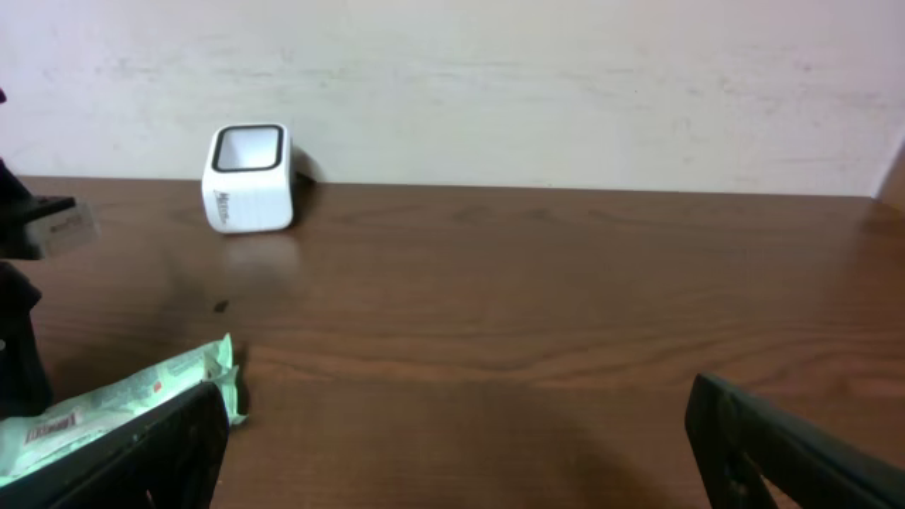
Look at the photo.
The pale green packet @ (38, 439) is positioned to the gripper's left.
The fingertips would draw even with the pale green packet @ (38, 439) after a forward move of 0.12 metres.
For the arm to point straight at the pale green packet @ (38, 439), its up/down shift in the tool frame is 0.13 metres down.
